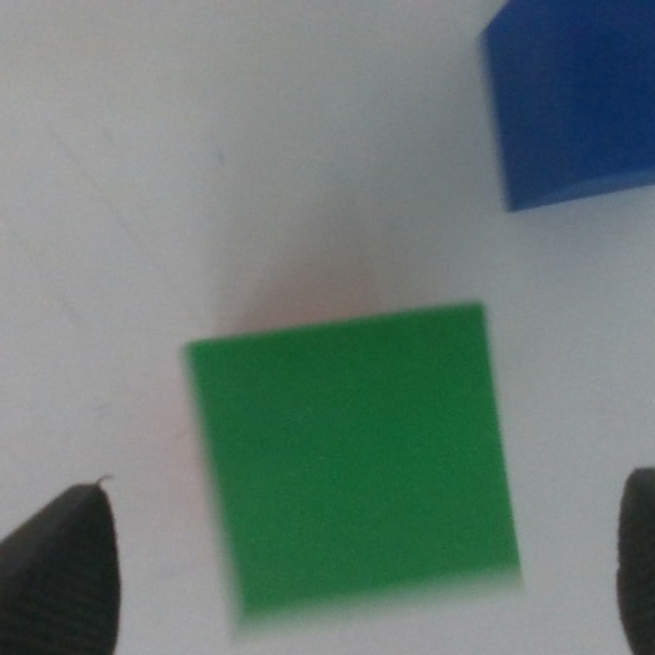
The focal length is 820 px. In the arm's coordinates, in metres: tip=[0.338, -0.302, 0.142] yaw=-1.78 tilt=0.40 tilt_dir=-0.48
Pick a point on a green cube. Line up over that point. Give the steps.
Green cube: at (355, 453)
Going straight down, the gripper lands at: (355, 497)
Error right in the image ≈ 0.000 m
Error up in the image ≈ 0.007 m
Image right, in the arm's axes = (cos(yaw), sin(yaw)) = (cos(-1.78), sin(-1.78)) = (-0.208, -0.978)
Image up, in the arm's axes = (-sin(yaw), cos(yaw)) = (0.978, -0.208)
Move = error right × image right + error up × image up = 0.000 × (-0.208, -0.978) + 0.007 × (0.978, -0.208) = (0.007, -0.001) m
New position = tip + move = (0.338, -0.302) + (0.007, -0.001) = (0.345, -0.303) m
Distance to move = √(0.007² + (-0.001)²) = 0.007 m
Already lined up (within 0.02 m)? 0.007 < 0.02, so yes
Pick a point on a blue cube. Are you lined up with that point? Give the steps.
Blue cube: at (628, 91)
Going straight down, the gripper lands at: (355, 497)
Error right in the image ≈ 0.069 m
Error up in the image ≈ 0.080 m
Image right, in the arm's axes = (cos(yaw), sin(yaw)) = (cos(-1.78), sin(-1.78)) = (-0.208, -0.978)
Image up, in the arm's axes = (-sin(yaw), cos(yaw)) = (0.978, -0.208)
Move = error right × image right + error up × image up = 0.069 × (-0.208, -0.978) + 0.080 × (0.978, -0.208) = (0.064, -0.084) m
New position = tip + move = (0.338, -0.302) + (0.064, -0.084) = (0.402, -0.386) m
Distance to move = √(0.064² + (-0.084)²) = 0.106 m
Lined up (within 0.02 m)? 0.106 ≥ 0.02, so no
